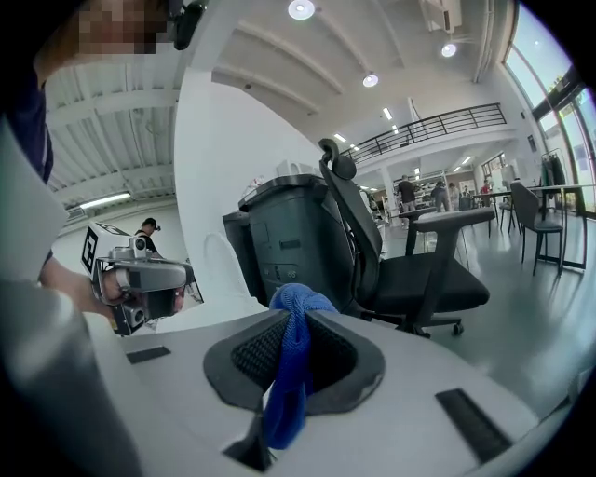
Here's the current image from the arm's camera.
**The spot at <413, 248> is it farther from camera than the spot at <177, 177>? Answer yes or no.**
Yes

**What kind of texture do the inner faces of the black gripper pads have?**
They have a fine, mesh-like textured pattern.

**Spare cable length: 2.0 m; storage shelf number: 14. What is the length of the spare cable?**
2.0 m

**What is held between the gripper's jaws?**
The gripper is holding a piece of blue fabric.

**From the camera's point of view, which is nearer: the spot at <338, 164> or the spot at <317, 154>?**
The spot at <338, 164>

**depth check: the office chair at pixel <410, 271> vs the spot at <358, 129>, which is farther**
The spot at <358, 129>

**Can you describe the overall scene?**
This is a wide fisheye view of a bright, high-ceilinged indoor space with white walls, large windows and an upper level with a railing. A black office chair and dark wheeled bins stand nearby, with tables, chairs and several people farther back. At the left, someone's hand is on another gripper-like device.

